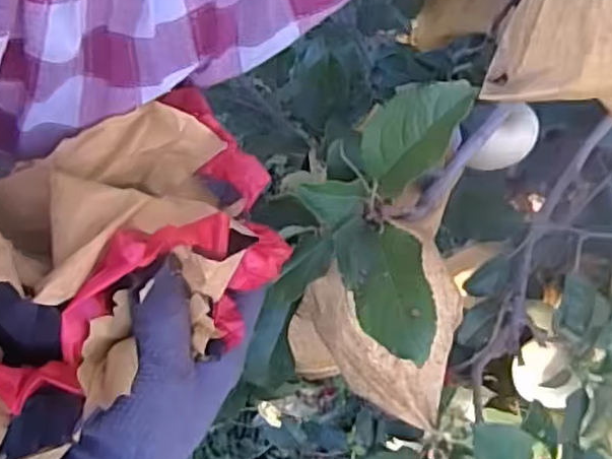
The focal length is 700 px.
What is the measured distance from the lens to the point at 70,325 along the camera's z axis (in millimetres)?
274

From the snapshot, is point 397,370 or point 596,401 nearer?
point 397,370

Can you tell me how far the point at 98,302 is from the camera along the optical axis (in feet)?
0.936

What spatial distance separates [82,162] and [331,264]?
0.146 meters

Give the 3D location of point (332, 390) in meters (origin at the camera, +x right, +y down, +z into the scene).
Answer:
(0.057, 0.360, 1.561)

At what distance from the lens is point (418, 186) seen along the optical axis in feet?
1.546

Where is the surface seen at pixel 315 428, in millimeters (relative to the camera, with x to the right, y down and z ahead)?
(16, 362, 1269)

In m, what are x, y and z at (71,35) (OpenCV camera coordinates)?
(-0.088, -0.072, 0.259)

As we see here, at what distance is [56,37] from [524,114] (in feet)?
1.321

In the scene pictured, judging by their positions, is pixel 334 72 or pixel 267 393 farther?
pixel 267 393

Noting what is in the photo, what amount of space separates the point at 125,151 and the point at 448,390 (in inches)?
19.20

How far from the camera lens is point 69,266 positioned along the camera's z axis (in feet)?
0.889

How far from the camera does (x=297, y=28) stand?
0.958 feet

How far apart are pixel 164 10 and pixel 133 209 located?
8.0 cm

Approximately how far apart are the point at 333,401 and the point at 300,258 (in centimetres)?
123.8

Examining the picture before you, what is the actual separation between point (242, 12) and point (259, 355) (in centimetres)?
22.9

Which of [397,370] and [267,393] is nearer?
[397,370]

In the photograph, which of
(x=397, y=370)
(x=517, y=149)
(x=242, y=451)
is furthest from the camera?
(x=242, y=451)

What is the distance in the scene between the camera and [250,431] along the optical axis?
1571 millimetres

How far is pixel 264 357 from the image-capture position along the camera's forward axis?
0.441 meters

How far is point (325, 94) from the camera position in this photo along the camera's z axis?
17.50 inches

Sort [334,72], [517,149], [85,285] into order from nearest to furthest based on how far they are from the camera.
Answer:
1. [85,285]
2. [334,72]
3. [517,149]

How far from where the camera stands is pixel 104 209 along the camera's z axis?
289mm
